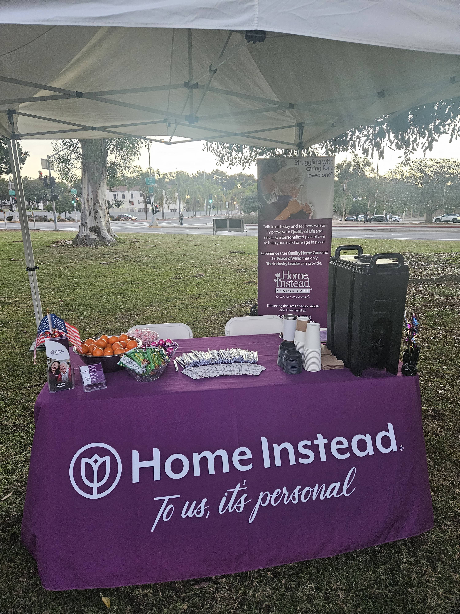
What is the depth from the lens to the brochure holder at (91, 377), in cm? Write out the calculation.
Edges: (90, 364), (95, 390)
Real size across the line of sight ≈ 12.6 cm
Size in pixels = √((95 − 90)² + (390 − 364)²) = 26 px
Focal length ≈ 370 px
Distance = focal length × real size / size in pixels = 370 × 12.6 / 26 = 179.3 cm
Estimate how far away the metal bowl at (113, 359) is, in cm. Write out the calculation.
Edges: (73, 351), (141, 342)
Real size across the line of sight ≈ 36.6 cm
Size in pixels = √((141 − 73)² + (351 − 342)²) = 69 px
Distance = focal length × real size / size in pixels = 370 × 36.6 / 69 = 196.3 cm
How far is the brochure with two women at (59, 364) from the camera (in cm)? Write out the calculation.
Edges: (56, 338), (62, 390)
Real size across the line of sight ≈ 24.9 cm
Size in pixels = √((62 − 56)² + (390 − 338)²) = 52 px
Distance = focal length × real size / size in pixels = 370 × 24.9 / 52 = 177.2 cm
